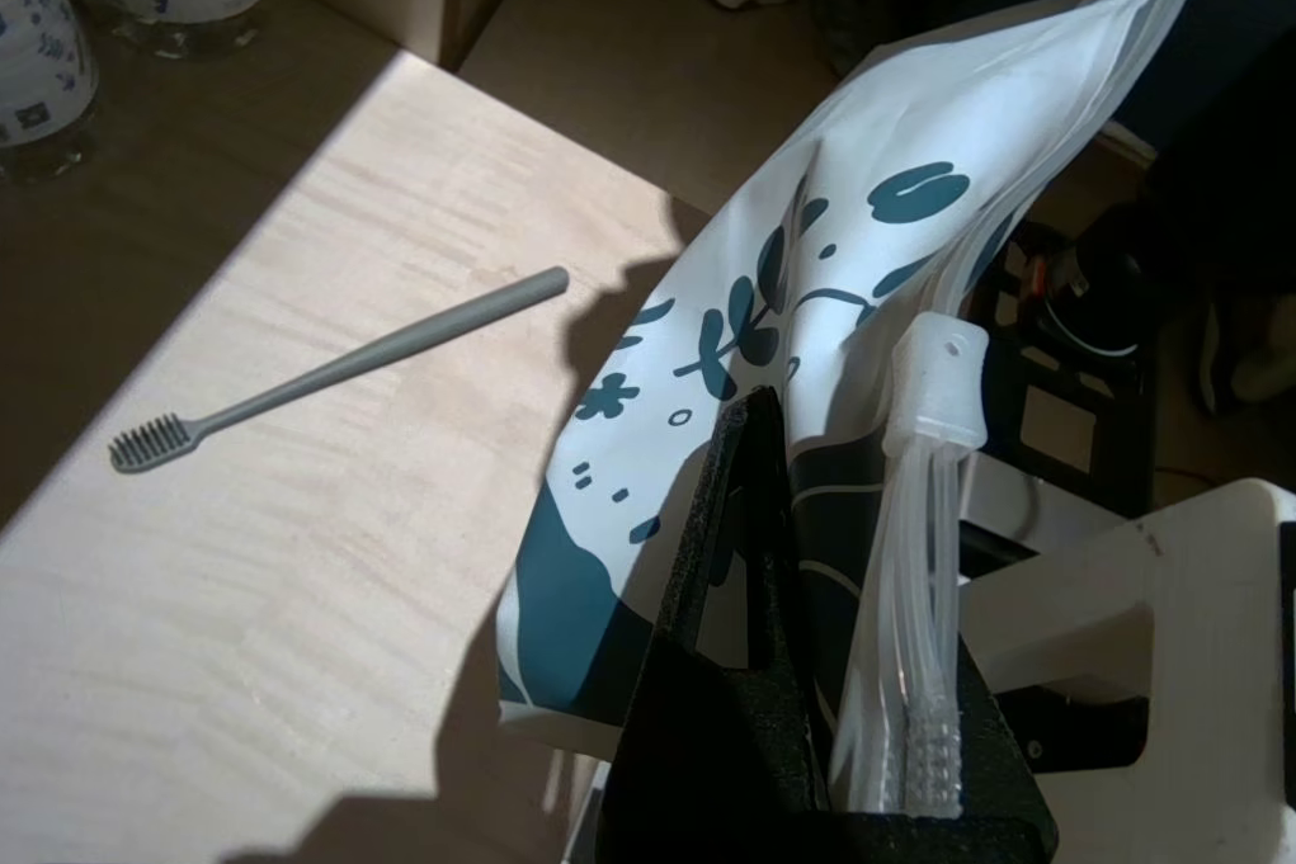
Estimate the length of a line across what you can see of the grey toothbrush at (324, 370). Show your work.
Actual span ≈ 17.8 cm
Edges: (111, 462), (563, 268)
Span in the image = √((563 - 111)² + (462 - 268)²) = 492 px
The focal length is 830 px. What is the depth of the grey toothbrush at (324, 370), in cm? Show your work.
Depth = focal length · actual span / span in the image = 830 · 17.8 / 492 = 30.0 cm
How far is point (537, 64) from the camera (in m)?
1.34
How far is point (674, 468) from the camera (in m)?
0.13
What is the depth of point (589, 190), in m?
0.38
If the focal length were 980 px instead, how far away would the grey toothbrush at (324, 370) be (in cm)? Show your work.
Depth = focal length · actual span / span in the image = 980 · 17.8 / 492 = 35.5 cm
